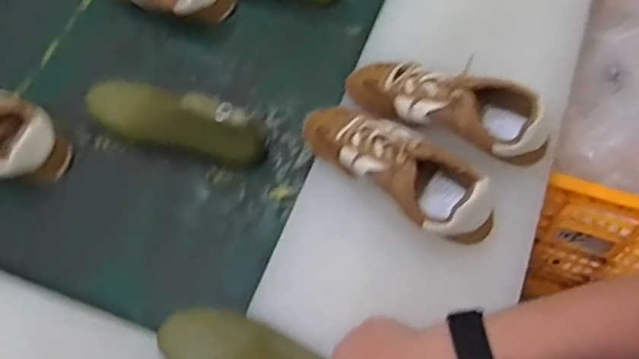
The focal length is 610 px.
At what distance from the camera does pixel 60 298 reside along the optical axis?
0.621 metres

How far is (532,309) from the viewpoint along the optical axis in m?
0.423

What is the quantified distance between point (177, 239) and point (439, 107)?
32.3cm

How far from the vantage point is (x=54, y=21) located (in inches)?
34.27

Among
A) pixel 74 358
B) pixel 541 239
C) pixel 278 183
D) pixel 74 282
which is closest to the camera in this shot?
pixel 74 358

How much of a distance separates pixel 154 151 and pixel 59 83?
18.3 centimetres

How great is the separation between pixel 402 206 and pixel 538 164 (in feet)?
0.535

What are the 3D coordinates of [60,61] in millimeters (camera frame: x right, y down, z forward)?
(-349, -159, 825)

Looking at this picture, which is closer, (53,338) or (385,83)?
(53,338)

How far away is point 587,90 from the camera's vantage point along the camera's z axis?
973mm

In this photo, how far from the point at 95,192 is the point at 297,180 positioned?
242 millimetres

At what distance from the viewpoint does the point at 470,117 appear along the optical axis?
618 millimetres

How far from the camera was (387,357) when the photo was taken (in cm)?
44.4

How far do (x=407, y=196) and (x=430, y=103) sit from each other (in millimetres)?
108

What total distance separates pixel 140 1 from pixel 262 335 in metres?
0.507

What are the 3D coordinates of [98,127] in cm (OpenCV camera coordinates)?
(-27.7, -6.5, 76.8)

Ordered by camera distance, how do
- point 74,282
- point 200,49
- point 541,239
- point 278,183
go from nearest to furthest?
point 74,282, point 278,183, point 200,49, point 541,239

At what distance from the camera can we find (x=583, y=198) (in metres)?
0.773

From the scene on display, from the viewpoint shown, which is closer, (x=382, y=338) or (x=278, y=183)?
(x=382, y=338)

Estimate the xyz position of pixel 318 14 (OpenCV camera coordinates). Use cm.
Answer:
(-0.2, -22.1, 82.2)

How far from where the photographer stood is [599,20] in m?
1.023

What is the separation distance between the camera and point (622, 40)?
3.298ft

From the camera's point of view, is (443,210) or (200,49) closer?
(443,210)
